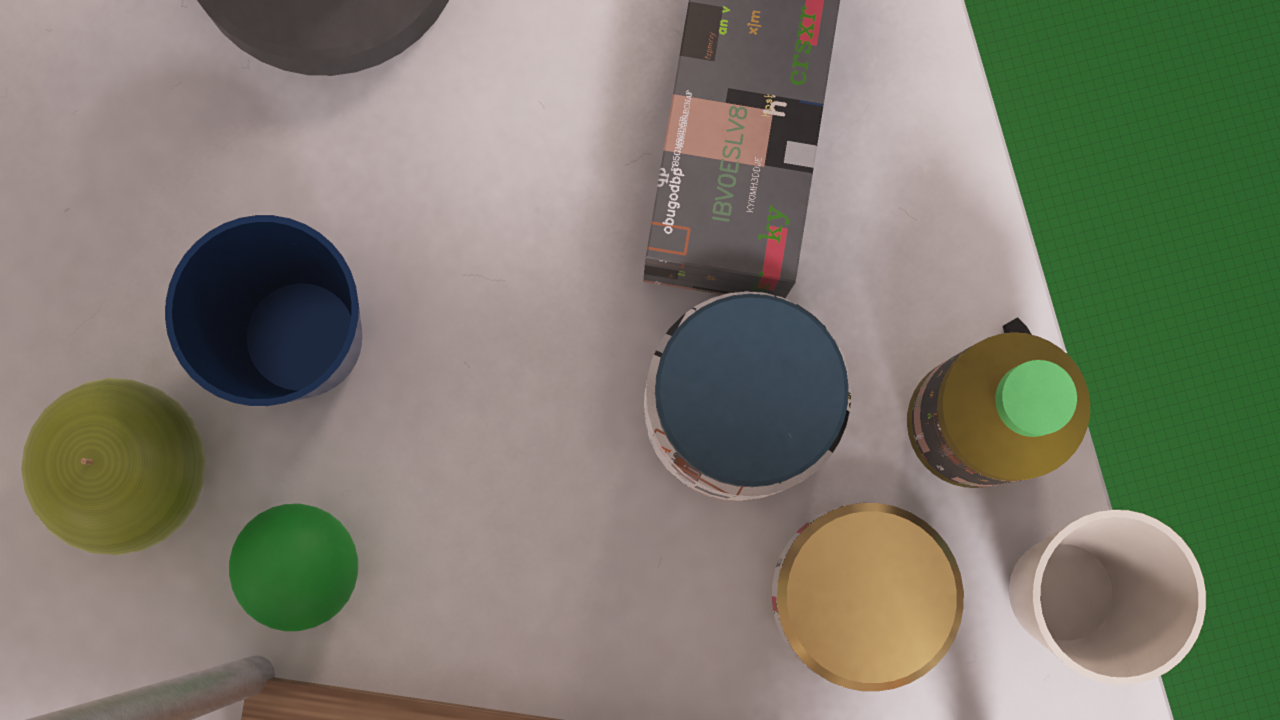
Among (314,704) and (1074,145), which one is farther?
(1074,145)

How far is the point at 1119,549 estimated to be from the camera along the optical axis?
0.793m

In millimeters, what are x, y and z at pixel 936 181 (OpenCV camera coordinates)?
(143, -86, 848)

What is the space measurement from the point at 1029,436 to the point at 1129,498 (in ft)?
2.532

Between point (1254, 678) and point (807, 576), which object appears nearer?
point (807, 576)

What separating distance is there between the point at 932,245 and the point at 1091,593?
0.181m

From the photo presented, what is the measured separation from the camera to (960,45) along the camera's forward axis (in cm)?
85.5

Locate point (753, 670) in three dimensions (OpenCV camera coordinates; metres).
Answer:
(0.053, 0.145, 0.821)

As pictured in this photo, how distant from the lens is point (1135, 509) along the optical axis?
1440mm

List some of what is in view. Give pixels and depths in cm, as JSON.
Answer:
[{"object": "cup", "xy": [1111, 596], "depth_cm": 82.3}, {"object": "can", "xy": [868, 596], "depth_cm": 79.0}]

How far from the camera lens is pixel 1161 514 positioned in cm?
144.0

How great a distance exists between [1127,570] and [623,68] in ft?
1.100

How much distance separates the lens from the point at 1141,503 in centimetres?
144.1

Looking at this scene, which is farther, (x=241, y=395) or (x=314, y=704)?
(x=314, y=704)

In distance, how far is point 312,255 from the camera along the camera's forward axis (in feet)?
2.558

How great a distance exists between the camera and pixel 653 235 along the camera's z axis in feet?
2.531

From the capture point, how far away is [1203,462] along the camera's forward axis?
1.445 metres

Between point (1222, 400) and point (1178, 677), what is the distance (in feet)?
0.756
